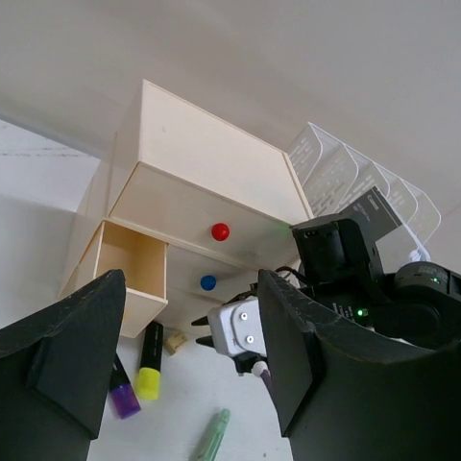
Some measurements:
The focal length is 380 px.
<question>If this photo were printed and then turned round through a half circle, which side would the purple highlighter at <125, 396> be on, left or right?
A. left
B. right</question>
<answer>B.</answer>
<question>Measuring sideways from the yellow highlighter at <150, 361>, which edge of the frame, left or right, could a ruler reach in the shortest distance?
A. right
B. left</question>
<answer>B.</answer>
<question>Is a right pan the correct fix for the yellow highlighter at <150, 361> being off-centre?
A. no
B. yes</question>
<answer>A.</answer>
